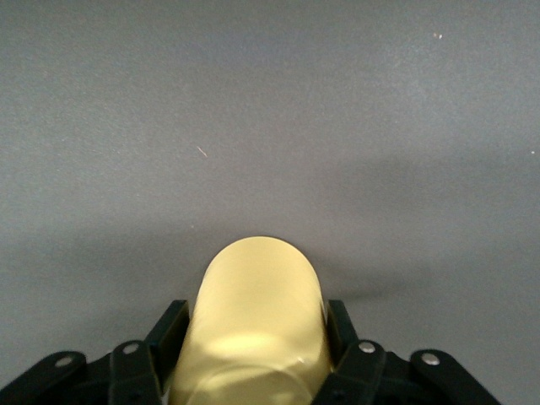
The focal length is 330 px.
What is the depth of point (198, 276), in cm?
18.2
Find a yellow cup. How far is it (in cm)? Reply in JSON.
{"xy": [256, 346], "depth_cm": 10.7}
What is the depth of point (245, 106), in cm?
17.0
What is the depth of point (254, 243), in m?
0.173
